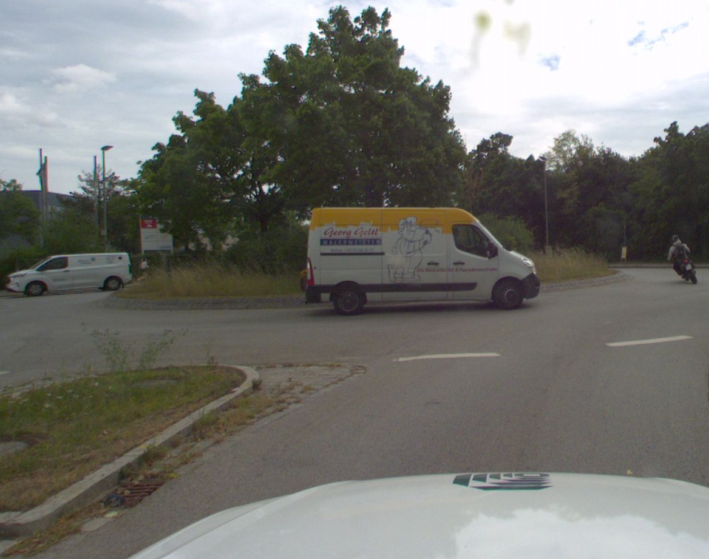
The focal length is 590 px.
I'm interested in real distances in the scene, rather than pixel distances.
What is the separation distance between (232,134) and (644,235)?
28.7m

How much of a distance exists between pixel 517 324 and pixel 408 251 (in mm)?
3580

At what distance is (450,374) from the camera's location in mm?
7001

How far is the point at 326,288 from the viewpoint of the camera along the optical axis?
45.7 feet

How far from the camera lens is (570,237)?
1752 inches

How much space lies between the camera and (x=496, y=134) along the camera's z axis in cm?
5961

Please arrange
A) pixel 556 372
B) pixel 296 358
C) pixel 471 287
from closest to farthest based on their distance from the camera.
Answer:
1. pixel 556 372
2. pixel 296 358
3. pixel 471 287

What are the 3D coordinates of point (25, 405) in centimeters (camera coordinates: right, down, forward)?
(-292, 114, 643)

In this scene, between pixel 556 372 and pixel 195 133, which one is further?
pixel 195 133

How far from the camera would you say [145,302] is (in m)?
19.2

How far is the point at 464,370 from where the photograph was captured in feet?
23.8

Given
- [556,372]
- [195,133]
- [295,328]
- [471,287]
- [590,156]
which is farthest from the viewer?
[590,156]

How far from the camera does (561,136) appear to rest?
4528 centimetres

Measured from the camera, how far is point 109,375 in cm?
769

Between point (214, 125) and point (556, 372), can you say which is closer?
point (556, 372)

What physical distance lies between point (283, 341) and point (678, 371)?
6.46 metres

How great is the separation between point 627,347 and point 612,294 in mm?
7972

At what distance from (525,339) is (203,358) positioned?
477cm

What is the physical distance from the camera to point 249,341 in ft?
35.4

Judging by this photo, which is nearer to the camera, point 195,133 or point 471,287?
point 471,287

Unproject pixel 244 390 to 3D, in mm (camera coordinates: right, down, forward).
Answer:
(-1074, 1155, 6795)

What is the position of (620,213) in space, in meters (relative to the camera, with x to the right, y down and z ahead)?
(19.84, -4.86, 40.59)

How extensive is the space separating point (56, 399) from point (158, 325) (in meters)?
7.75
